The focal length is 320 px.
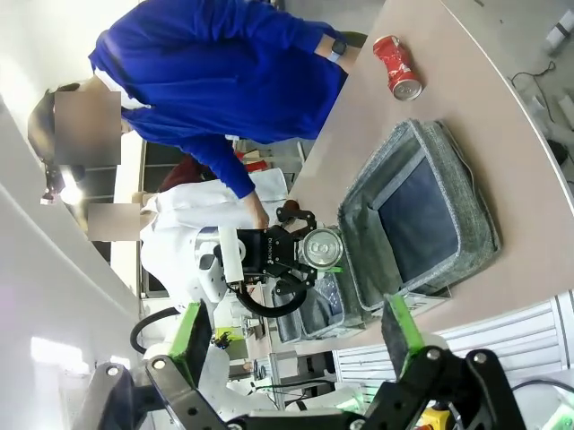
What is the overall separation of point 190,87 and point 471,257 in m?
0.717

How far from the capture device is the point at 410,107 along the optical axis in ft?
1.709

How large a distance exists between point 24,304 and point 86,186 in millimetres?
3840

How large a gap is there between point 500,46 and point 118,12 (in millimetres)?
3430

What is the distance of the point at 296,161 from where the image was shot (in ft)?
11.630

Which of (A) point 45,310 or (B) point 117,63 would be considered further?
(A) point 45,310

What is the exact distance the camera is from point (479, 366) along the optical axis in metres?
0.082

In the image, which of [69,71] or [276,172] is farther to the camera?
[69,71]

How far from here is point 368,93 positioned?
0.650 m

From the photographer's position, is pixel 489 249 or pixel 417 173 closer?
pixel 489 249

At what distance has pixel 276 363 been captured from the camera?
231.7 cm

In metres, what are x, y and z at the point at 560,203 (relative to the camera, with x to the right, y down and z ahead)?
(0.303, -0.020, 0.269)

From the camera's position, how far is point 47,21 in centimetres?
229.0

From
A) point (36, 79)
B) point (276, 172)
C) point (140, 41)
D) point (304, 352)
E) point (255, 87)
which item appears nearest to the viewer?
point (140, 41)

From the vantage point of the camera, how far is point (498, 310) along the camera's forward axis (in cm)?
36.2

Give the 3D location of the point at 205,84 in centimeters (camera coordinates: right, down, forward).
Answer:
(-20.5, -34.2, 74.5)

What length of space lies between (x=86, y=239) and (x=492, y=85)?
3.959 m

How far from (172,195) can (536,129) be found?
1449 millimetres

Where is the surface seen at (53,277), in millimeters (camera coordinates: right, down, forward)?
(-2100, 501, 2344)

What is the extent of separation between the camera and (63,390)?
202.6 cm

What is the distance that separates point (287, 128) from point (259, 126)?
84 mm

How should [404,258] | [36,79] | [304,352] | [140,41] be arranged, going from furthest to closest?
[36,79] → [304,352] → [140,41] → [404,258]

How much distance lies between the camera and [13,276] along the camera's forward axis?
1704 millimetres
